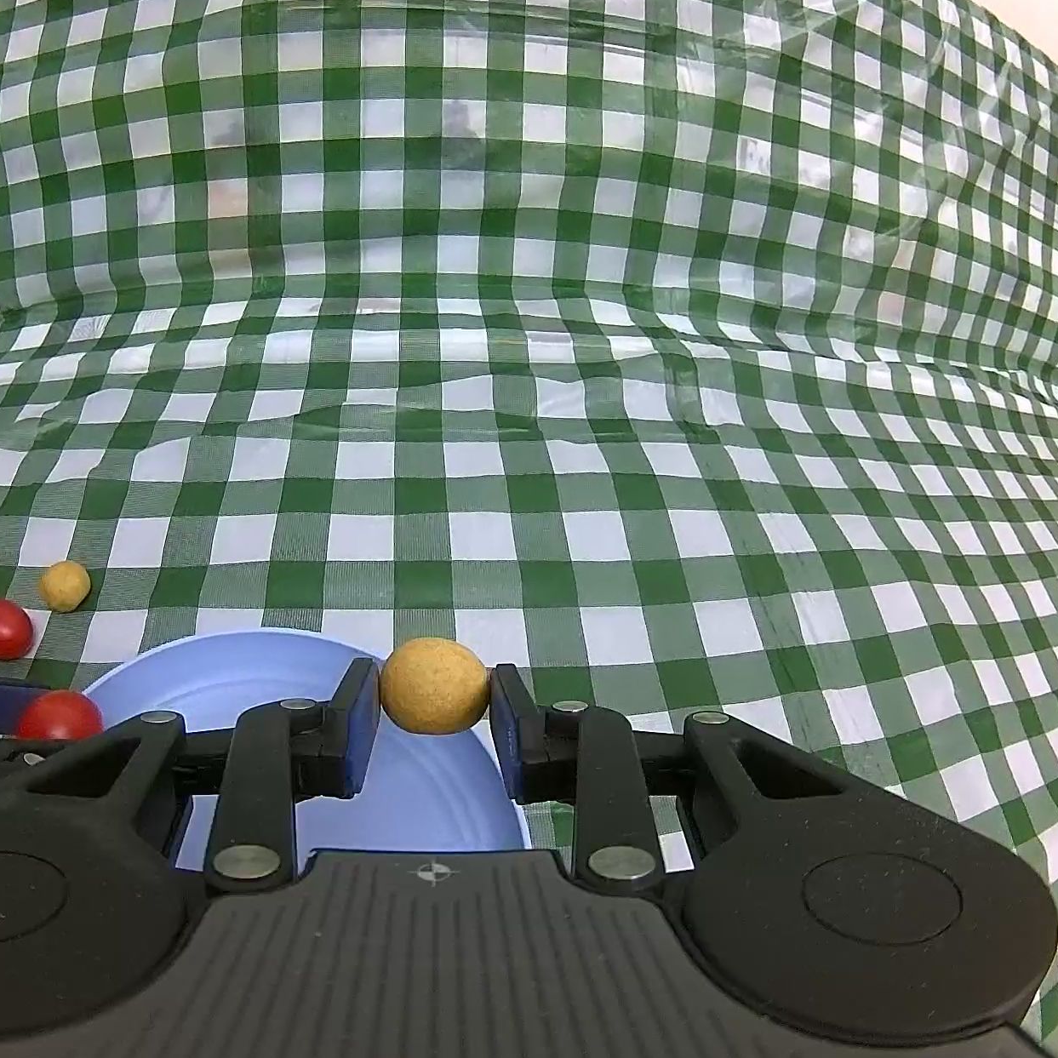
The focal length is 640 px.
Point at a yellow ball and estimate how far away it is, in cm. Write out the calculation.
Pixel: (433, 686)
Edge pixels: (431, 734), (437, 637)
Apparent span = √((437 - 431)² + (734 - 637)²) = 97 px
Actual span ≈ 2.2 cm
Depth = focal length · actual span / apparent span = 640 · 2.2 / 97 = 14.5 cm
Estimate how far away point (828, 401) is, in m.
0.435
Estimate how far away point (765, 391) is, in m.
0.428
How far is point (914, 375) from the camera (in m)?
0.453
